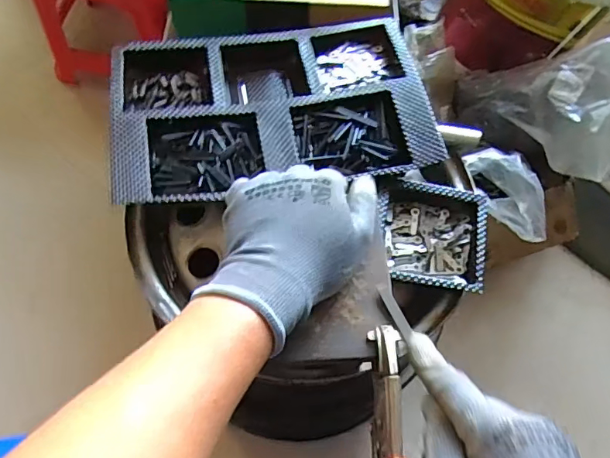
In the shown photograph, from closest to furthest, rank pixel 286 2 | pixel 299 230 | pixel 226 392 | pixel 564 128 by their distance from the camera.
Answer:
pixel 226 392
pixel 299 230
pixel 286 2
pixel 564 128

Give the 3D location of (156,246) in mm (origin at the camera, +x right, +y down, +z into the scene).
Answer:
(-160, 19, 538)

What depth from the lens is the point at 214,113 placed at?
1.708 ft

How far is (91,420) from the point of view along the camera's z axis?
22.1 centimetres

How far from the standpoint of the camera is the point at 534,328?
0.840 m

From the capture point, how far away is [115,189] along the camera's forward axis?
1.521 ft

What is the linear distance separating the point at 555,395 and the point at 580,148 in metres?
0.388

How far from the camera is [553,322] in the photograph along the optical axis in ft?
2.781

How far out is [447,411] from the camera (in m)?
0.286

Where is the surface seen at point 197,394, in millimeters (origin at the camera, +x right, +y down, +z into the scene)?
(-52, 81, 244)

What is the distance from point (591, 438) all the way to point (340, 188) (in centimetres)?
68.0

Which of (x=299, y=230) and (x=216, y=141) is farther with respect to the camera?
(x=216, y=141)

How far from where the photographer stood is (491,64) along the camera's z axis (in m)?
0.916

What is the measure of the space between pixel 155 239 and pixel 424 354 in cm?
33.3

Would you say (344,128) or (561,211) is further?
(561,211)

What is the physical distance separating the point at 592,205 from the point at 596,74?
10.64 inches

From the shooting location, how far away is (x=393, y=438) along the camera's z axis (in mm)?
292

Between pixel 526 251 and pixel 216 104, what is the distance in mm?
534

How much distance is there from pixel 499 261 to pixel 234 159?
19.11 inches

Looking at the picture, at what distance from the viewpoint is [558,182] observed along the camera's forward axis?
784 millimetres

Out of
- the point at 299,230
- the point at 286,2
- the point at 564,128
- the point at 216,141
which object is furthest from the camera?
the point at 564,128

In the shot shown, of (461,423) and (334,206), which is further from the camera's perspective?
(334,206)

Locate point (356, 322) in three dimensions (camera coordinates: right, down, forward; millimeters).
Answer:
(35, 63, 340)
